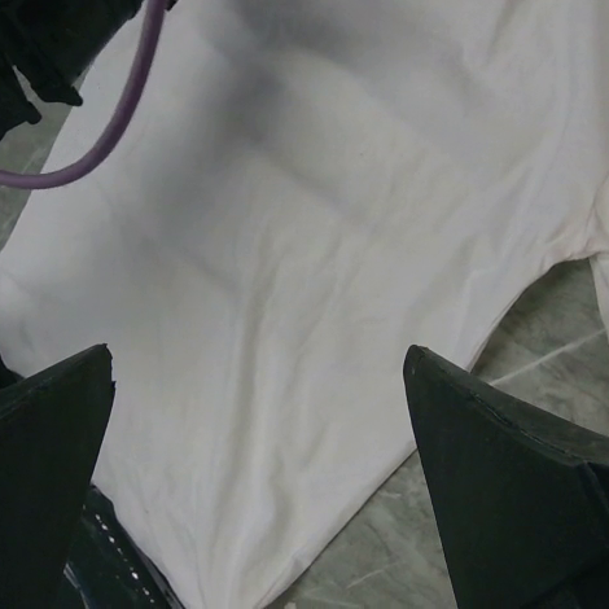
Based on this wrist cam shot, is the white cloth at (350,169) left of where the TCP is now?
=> No
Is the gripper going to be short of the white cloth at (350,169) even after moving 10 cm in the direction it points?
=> Yes
